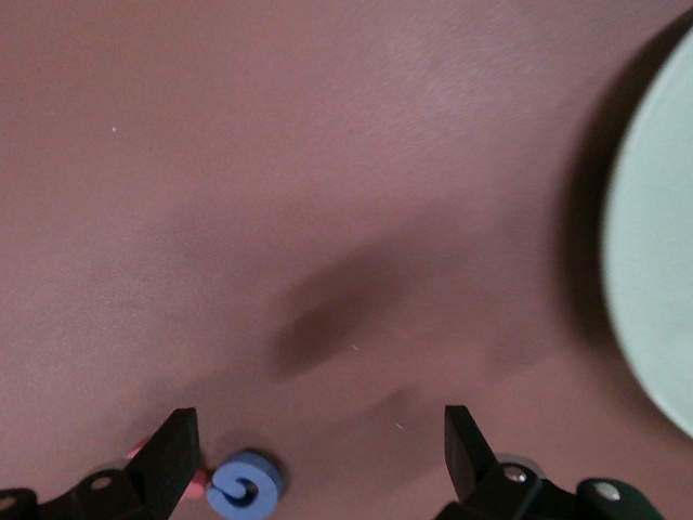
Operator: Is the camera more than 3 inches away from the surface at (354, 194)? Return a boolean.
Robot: true
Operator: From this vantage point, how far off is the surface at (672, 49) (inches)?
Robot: about 6.0 inches
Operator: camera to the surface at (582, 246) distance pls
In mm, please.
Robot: about 167 millimetres
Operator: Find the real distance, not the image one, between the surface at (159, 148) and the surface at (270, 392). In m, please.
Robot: about 0.113 metres
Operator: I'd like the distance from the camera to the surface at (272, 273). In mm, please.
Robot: about 176 millimetres
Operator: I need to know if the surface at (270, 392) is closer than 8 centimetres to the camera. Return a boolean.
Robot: false
